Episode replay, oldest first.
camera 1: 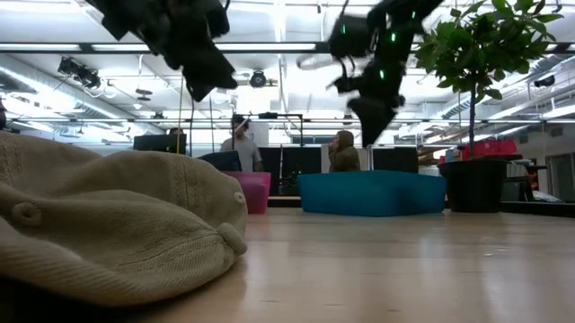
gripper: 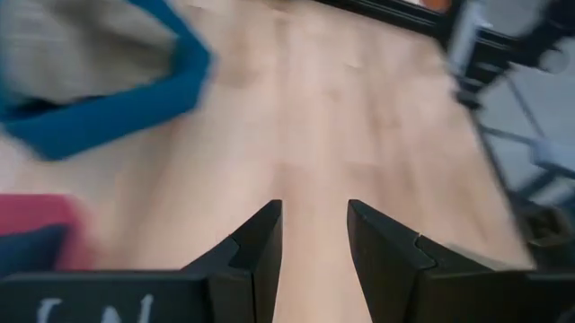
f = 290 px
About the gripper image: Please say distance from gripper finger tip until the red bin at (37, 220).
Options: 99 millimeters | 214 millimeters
214 millimeters
